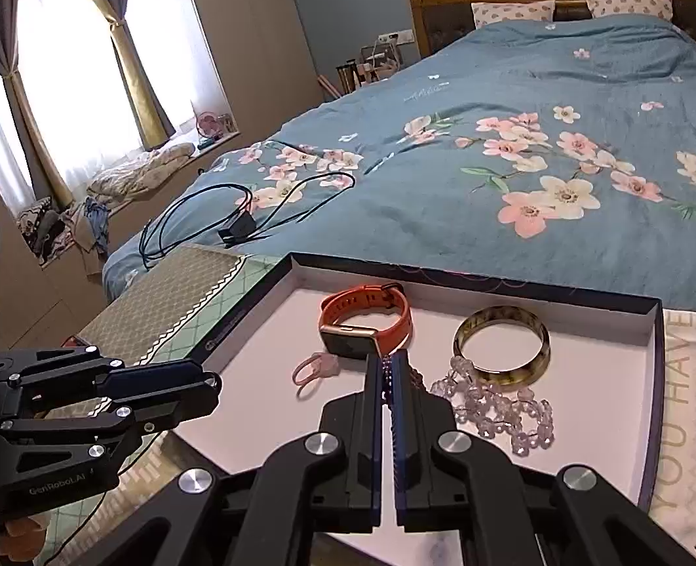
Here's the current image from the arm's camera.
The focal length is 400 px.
Query: As seen in the photo, which lies farther from the camera: the spot at pixel (165,55) or the spot at pixel (556,111)?
Result: the spot at pixel (165,55)
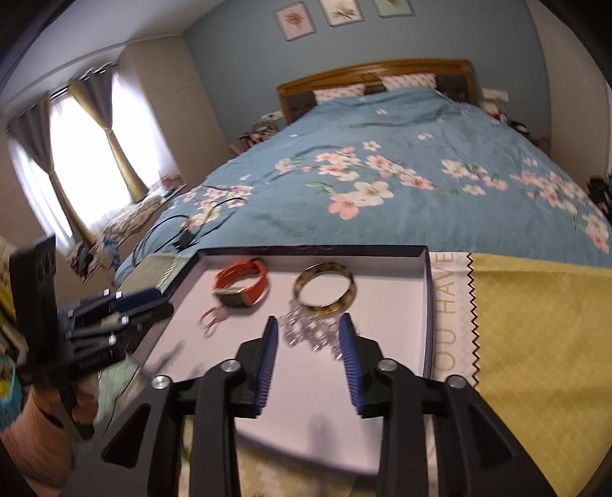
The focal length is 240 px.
Query: As seen in the photo, which lies farther from the camera: the spot at pixel (245,356) or the spot at pixel (197,125)?
Result: the spot at pixel (197,125)
